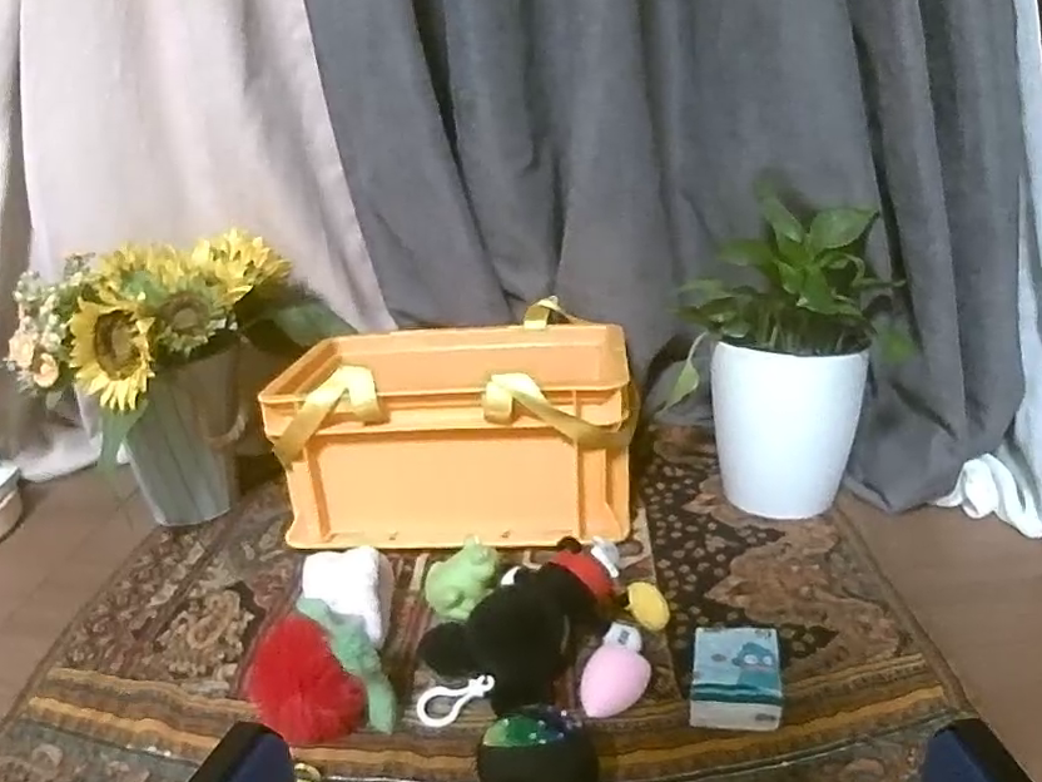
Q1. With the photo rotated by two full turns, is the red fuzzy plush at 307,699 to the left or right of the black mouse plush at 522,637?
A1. Left.

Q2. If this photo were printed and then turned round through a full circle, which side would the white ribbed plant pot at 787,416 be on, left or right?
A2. Right.

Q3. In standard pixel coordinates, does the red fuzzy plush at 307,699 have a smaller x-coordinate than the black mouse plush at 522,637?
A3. Yes.

